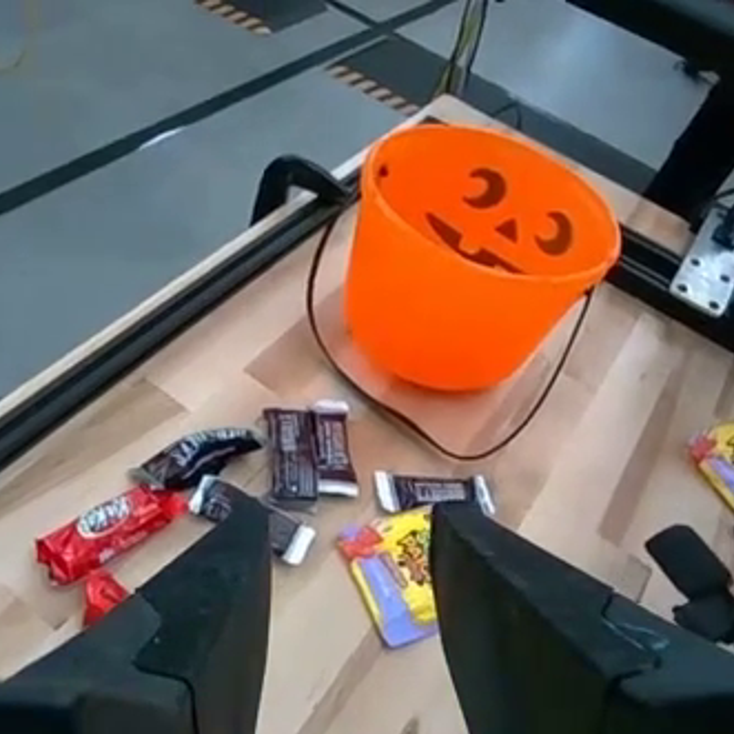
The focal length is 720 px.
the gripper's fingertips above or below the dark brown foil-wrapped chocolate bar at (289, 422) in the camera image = below
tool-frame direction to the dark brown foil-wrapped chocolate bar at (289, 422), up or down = down
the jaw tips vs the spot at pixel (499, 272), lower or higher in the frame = lower
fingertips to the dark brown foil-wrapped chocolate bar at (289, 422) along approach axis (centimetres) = 36
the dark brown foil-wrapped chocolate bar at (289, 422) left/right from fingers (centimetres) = left: 1
